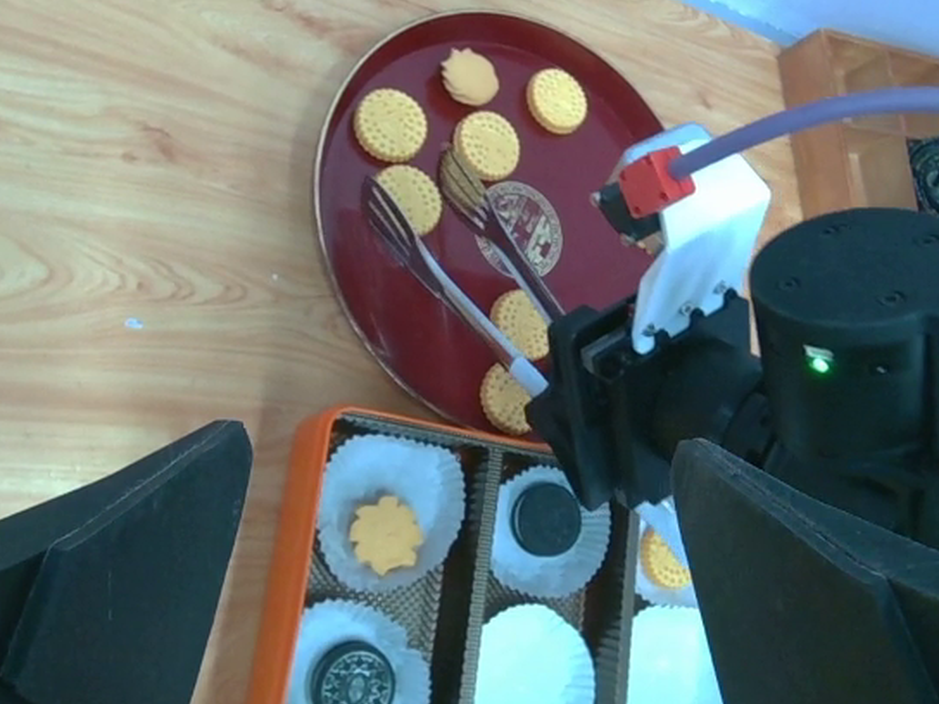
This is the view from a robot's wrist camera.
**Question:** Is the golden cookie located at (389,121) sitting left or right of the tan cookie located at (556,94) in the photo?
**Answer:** Left.

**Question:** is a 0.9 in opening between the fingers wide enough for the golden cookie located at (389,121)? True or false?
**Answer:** False.

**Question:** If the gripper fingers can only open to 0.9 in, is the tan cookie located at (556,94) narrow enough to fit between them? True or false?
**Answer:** False.

